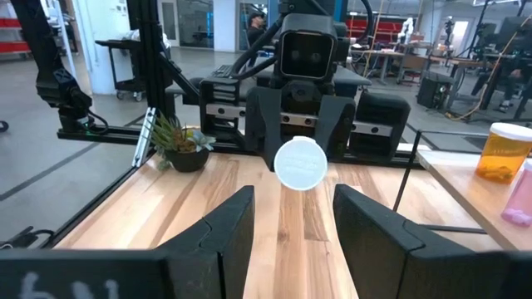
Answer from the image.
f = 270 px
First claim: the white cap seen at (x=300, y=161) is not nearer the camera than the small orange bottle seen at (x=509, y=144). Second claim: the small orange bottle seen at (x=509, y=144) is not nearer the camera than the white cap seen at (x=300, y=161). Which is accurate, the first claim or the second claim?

the second claim

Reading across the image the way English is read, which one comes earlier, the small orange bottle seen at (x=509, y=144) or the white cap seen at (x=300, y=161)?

the white cap

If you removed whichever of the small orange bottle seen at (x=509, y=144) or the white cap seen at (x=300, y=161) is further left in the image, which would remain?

the small orange bottle

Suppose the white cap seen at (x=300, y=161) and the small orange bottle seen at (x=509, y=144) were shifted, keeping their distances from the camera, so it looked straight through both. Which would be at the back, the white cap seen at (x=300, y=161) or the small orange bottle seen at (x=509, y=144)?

the small orange bottle

